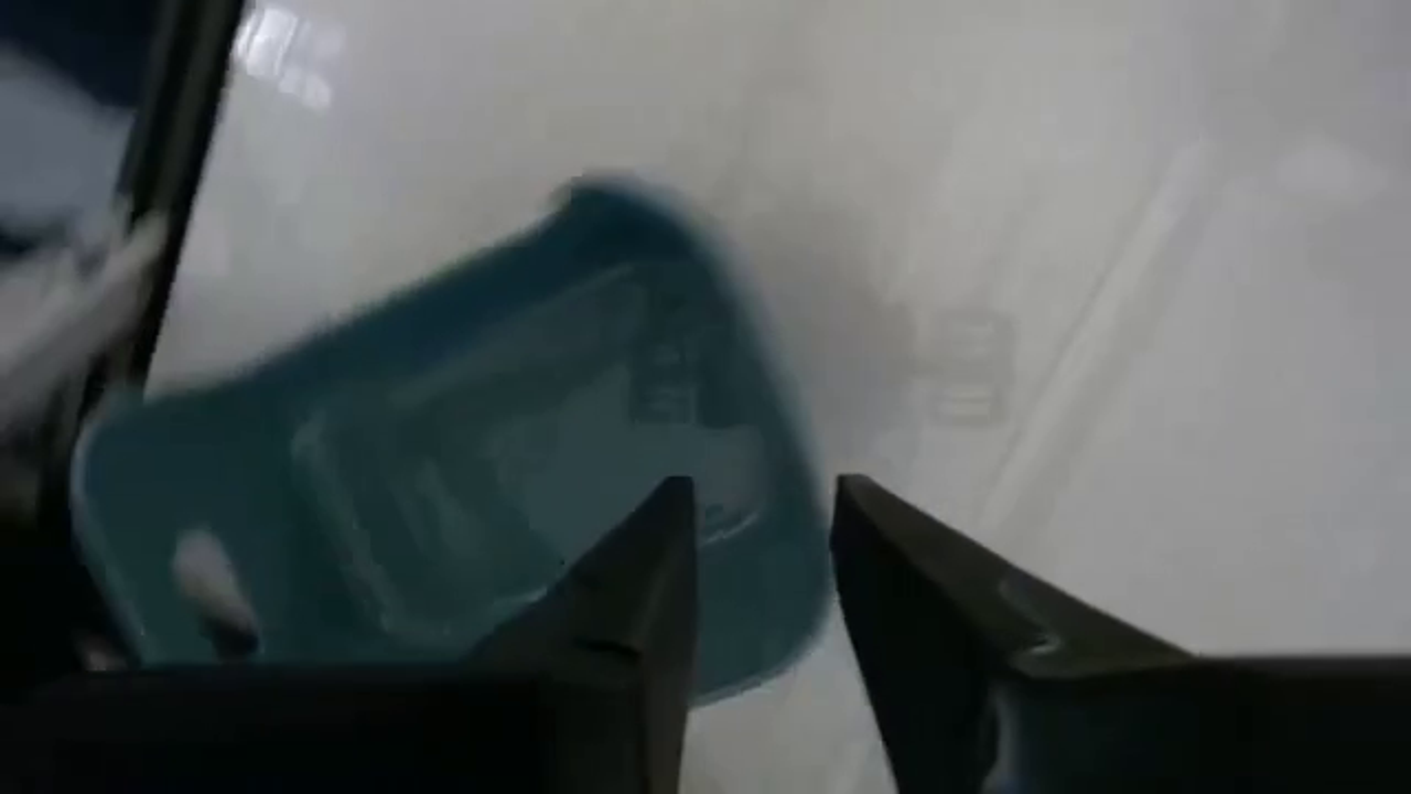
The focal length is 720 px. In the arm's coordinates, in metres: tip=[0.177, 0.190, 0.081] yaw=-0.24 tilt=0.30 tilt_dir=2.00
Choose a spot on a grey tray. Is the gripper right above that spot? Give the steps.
Grey tray: pixel (442, 486)
Where the gripper would land: (803, 424)
Error right in the picture ~ -0.105 m
Error up in the picture ~ -0.021 m
Picture right, in the arm's axes = (cos(yaw), sin(yaw)) = (cos(-0.24), sin(-0.24)) = (0.971, -0.238)
Picture up, in the arm's axes = (-sin(yaw), cos(yaw)) = (0.238, 0.971)
Move = error right * picture right + error up * picture up = -0.105 * (0.971, -0.238) + (-0.021) * (0.238, 0.971) = (-0.107, 0.005) m
Target = tip + move = (0.177, 0.190) + (-0.107, 0.005) = (0.070, 0.195) m
Distance to move = sqrt((-0.107)**2 + 0.005**2) = 0.107 m
Lined up (within 0.02 m)? 0.107 >= 0.02, so no
